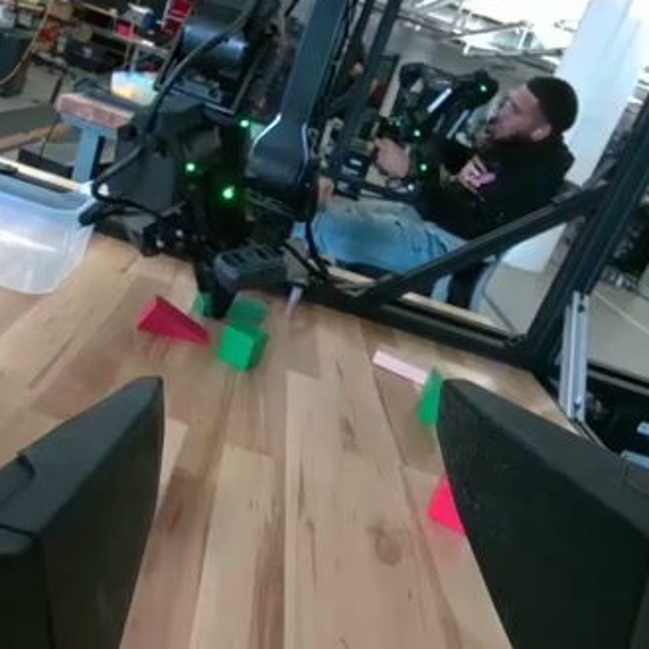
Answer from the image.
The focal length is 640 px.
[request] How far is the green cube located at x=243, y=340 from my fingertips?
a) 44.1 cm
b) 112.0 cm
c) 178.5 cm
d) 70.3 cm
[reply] a
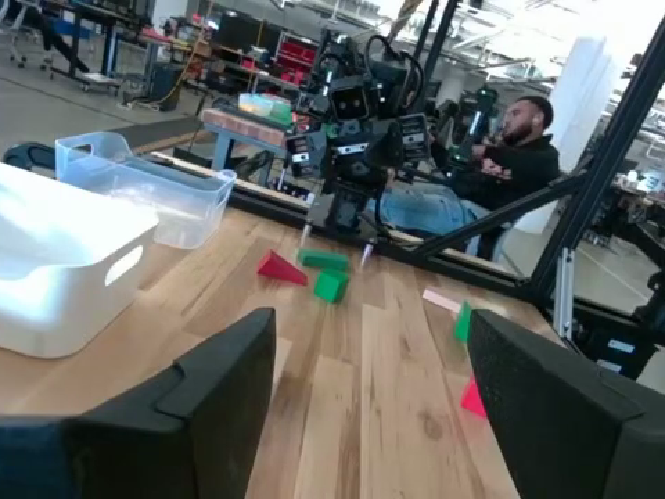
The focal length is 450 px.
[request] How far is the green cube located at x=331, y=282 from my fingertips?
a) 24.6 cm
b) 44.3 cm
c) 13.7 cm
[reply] b
